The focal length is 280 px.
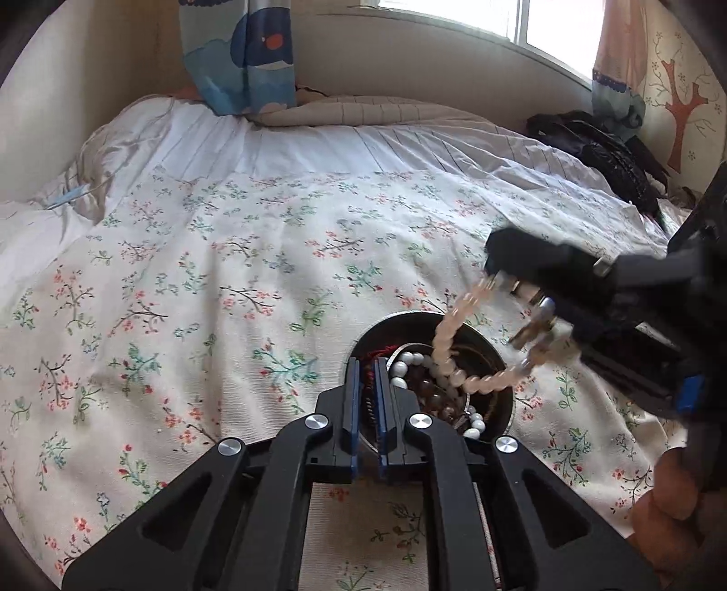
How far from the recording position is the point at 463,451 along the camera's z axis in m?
0.064

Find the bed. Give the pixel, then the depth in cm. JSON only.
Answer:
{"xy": [255, 255], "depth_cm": 26.5}

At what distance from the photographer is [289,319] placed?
0.214 meters

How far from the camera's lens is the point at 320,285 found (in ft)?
0.764

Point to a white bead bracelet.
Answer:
(410,359)

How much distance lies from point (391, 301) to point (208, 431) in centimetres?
17.2

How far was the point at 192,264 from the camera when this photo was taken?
25.1cm

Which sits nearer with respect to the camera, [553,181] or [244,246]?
[244,246]

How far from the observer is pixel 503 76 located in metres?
0.724

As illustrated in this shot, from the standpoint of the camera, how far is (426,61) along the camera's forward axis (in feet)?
2.292

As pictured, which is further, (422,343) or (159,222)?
(159,222)

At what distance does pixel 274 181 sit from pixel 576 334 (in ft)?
1.499

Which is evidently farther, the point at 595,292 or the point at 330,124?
the point at 330,124

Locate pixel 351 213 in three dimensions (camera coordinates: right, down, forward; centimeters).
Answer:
(-1.2, -9.9, 32.7)

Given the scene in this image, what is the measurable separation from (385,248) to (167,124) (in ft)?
1.852

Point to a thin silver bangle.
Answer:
(467, 405)

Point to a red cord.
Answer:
(384, 351)

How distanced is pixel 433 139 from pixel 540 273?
654mm

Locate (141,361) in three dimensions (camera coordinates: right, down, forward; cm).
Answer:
(-15.8, 4.7, 15.2)

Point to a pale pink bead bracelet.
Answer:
(459, 364)

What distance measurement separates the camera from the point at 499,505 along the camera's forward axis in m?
0.049

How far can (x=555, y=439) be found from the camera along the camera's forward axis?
0.147 metres
